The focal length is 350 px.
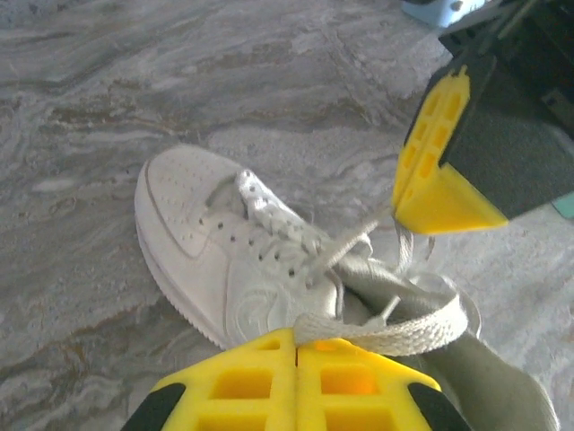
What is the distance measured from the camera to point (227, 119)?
354mm

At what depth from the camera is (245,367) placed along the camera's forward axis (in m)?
0.071

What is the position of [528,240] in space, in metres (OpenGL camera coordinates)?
(0.206, -0.021, -0.302)

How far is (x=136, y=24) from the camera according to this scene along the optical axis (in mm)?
431

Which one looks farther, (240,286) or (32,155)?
(32,155)

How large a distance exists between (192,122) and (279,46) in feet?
0.530

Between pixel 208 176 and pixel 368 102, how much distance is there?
0.224 m

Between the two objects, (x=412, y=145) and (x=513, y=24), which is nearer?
(x=513, y=24)

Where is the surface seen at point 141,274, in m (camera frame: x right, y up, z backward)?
(-0.113, -0.044, -0.263)

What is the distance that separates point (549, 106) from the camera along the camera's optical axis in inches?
4.73

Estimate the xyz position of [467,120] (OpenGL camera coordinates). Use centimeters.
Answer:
(6.0, 3.2, -11.9)

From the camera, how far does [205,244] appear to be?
0.717 ft

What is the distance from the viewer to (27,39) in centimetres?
40.1

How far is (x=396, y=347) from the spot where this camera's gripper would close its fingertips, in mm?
27

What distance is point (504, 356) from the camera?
0.816 ft

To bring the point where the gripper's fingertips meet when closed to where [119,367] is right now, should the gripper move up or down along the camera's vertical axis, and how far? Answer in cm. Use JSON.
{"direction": "down", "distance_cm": 6.4}

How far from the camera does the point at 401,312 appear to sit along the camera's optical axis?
0.150m

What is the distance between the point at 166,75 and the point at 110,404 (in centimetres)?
31.9

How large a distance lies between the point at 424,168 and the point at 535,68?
0.160ft

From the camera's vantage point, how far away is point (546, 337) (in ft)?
0.847

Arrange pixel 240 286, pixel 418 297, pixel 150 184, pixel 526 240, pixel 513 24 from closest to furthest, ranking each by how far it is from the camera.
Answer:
pixel 513 24, pixel 418 297, pixel 240 286, pixel 150 184, pixel 526 240

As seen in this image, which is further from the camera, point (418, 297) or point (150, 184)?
point (150, 184)

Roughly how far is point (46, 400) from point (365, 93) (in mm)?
384

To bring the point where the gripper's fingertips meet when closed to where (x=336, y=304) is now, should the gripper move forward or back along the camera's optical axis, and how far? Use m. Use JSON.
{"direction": "forward", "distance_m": 0.066}

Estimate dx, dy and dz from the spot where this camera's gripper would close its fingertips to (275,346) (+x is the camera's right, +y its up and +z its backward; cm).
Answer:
(-0.5, 0.5, 1.2)

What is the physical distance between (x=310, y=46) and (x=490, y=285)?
0.334 meters

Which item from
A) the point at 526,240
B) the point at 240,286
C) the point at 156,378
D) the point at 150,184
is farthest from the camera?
the point at 526,240
